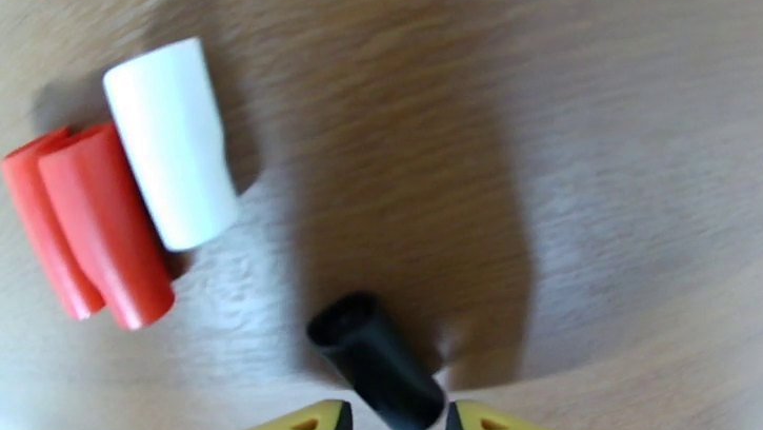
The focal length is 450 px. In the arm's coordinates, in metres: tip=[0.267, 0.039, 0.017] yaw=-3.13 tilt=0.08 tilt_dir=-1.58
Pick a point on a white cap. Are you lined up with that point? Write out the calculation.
White cap: at (162, 100)
Spot straight below the gripper: (419, 410)
Error right in the picture ≈ -0.039 m
Error up in the picture ≈ 0.069 m
Picture right, in the arm's axes = (cos(yaw), sin(yaw)) = (cos(-3.13), sin(-3.13)) = (-1.000, -0.012)
Picture up, in the arm's axes = (-sin(yaw), cos(yaw)) = (0.012, -1.000)
Move = error right · picture right + error up · picture up = -0.039 · (-1.000, -0.012) + 0.069 · (0.012, -1.000) = (0.040, -0.069) m
Goal = tip + move = (0.267, 0.039) + (0.040, -0.069) = (0.307, -0.030) m
Length of the move = √(0.040² + (-0.069)²) = 0.080 m
Lined up (within 0.02 m)? 0.080 ≥ 0.02, so no
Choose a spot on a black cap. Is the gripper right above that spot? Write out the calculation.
Black cap: at (355, 333)
Spot straight below the gripper: (419, 410)
Error right in the picture ≈ -0.013 m
Error up in the picture ≈ 0.024 m
Picture right, in the arm's axes = (cos(yaw), sin(yaw)) = (cos(-3.13), sin(-3.13)) = (-1.000, -0.012)
Picture up, in the arm's axes = (-sin(yaw), cos(yaw)) = (0.012, -1.000)
Move = error right · picture right + error up · picture up = -0.013 · (-1.000, -0.012) + 0.024 · (0.012, -1.000) = (0.013, -0.024) m
Goal = tip + move = (0.267, 0.039) + (0.013, -0.024) = (0.280, 0.015) m
Length of the move = √(0.013² + (-0.024)²) = 0.027 m
Lined up (within 0.02 m)? 0.027 ≥ 0.02, so no
